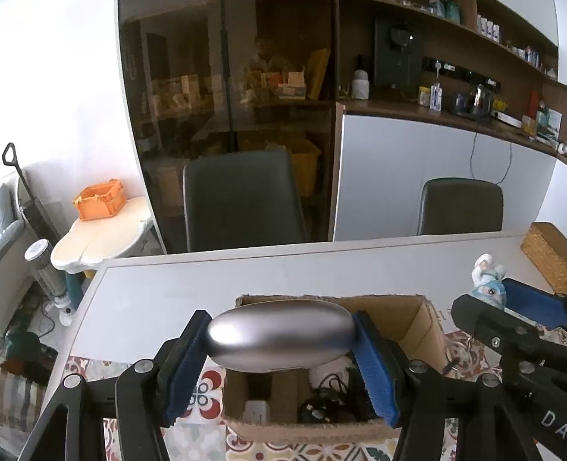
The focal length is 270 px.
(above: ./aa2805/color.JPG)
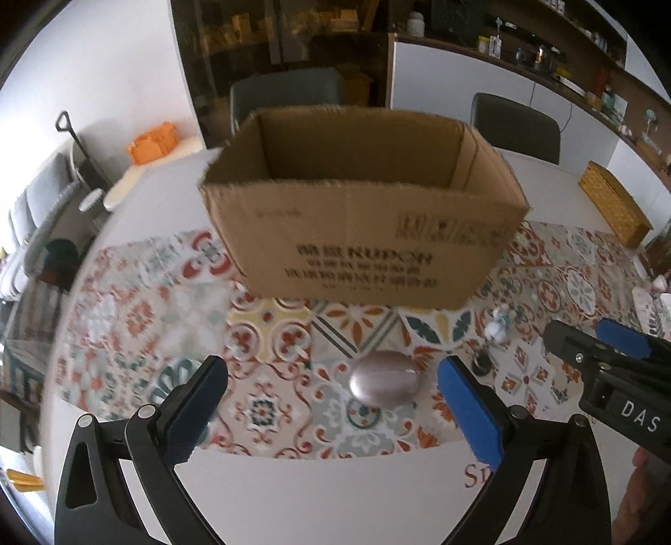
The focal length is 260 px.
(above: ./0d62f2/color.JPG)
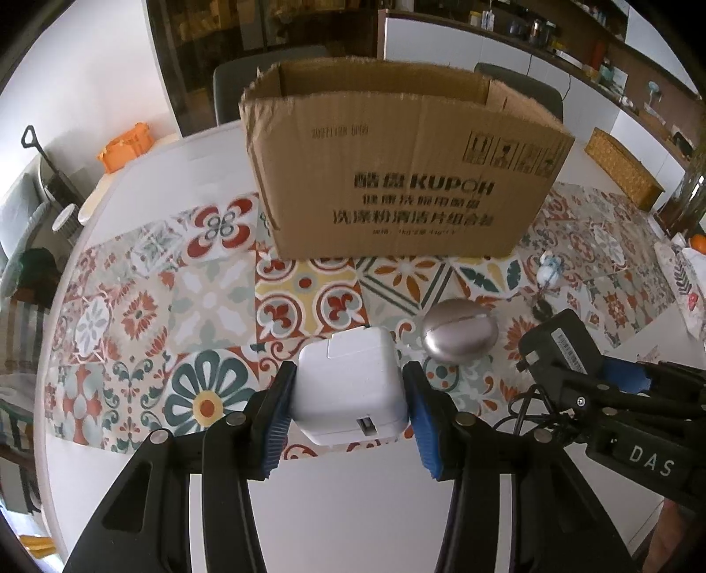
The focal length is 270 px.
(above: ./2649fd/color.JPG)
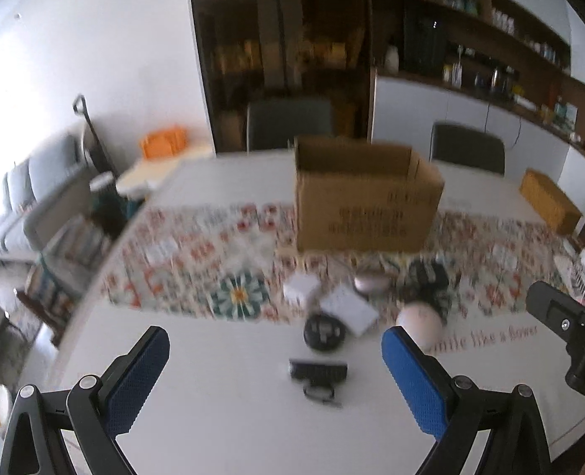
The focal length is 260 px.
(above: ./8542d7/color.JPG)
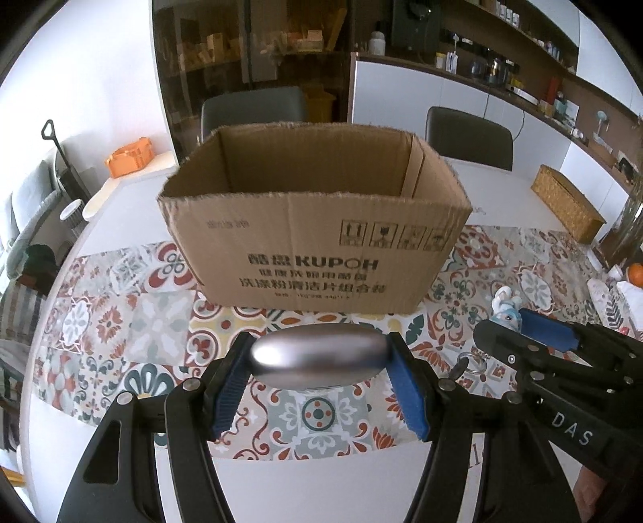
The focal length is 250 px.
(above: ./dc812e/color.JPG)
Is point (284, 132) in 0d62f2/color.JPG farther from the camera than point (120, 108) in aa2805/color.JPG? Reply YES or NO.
NO.
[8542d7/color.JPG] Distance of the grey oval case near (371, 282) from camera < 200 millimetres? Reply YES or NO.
NO.
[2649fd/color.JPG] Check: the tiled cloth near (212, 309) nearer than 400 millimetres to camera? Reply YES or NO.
YES.
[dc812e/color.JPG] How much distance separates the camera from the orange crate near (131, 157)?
About 999 millimetres.
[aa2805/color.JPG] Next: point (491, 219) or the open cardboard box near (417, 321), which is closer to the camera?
The open cardboard box near (417, 321).
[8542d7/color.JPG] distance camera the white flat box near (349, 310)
About 342 millimetres.
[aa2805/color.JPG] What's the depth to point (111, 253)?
About 1012 millimetres.
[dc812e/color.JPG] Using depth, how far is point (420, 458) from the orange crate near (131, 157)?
About 1668 millimetres.
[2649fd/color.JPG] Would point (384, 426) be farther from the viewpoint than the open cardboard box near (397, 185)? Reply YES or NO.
NO.
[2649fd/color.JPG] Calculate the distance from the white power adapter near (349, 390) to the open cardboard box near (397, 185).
About 139 millimetres.
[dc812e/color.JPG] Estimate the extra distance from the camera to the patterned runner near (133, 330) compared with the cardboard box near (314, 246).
About 58 millimetres.
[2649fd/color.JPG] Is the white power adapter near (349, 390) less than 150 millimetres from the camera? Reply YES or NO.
YES.
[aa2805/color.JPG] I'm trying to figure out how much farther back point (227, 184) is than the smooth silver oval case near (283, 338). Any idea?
About 768 millimetres.
